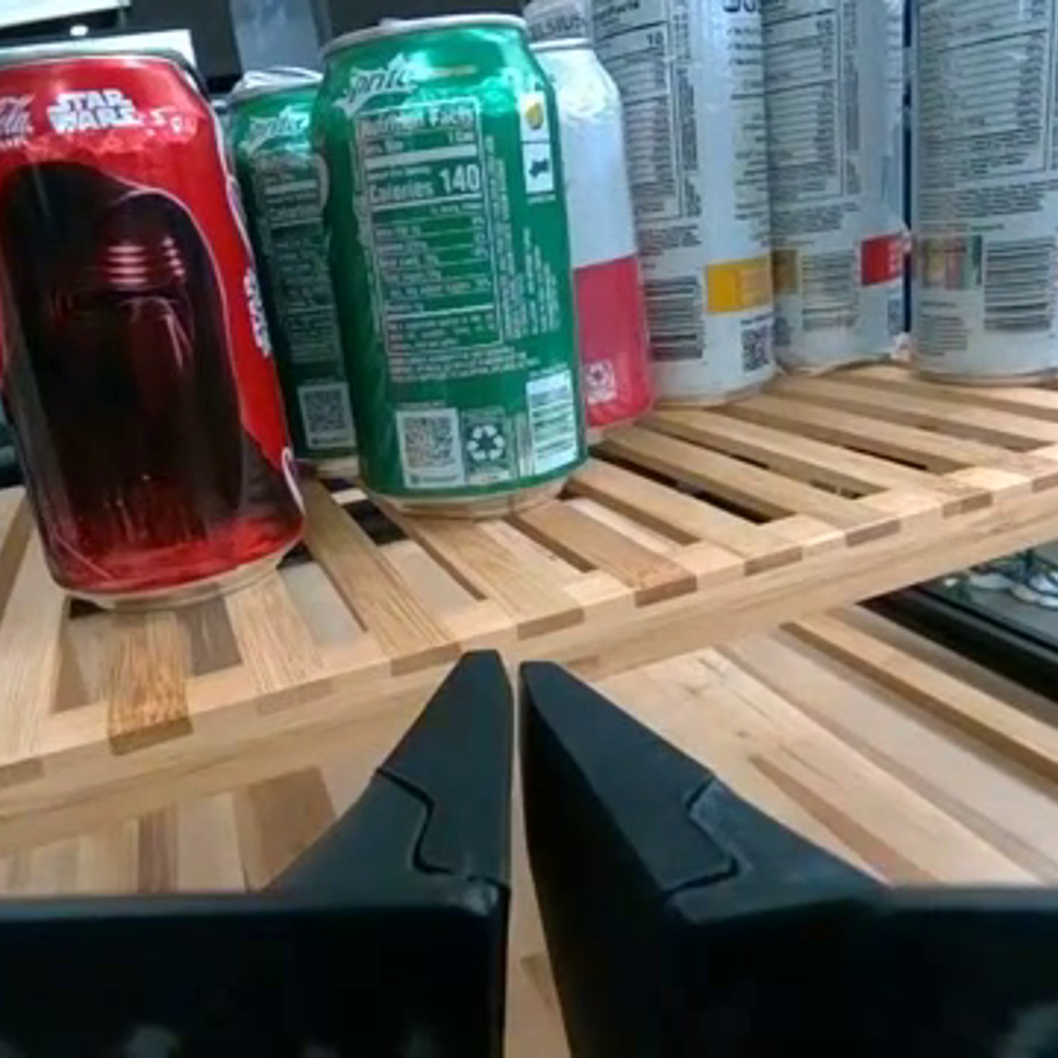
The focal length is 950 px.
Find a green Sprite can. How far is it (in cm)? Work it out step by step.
Position in the image: (271, 151)
Edge pixels: (271, 78), (309, 467)
Size in pixels = sqrt((309 - 271)^2 + (467 - 78)^2) = 391 px
True size ≈ 11.6 cm
Distance from the camera = focal length * true size / size in pixels = 950 * 11.6 / 391 = 28.2 cm
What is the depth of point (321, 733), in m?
0.187
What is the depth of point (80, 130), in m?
0.191
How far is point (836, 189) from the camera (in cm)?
33.8
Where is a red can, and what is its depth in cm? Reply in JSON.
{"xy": [89, 192], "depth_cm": 19.4}
